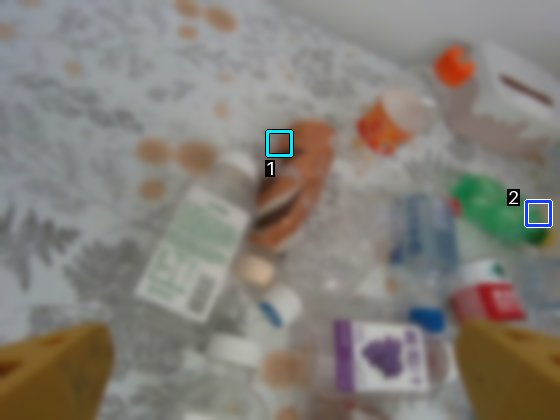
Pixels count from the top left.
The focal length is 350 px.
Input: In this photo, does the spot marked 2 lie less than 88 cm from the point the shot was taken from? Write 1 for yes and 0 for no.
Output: 1
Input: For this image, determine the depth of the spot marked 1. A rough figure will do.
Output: Around 33 cm
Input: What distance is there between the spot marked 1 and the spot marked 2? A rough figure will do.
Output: Around 36 cm
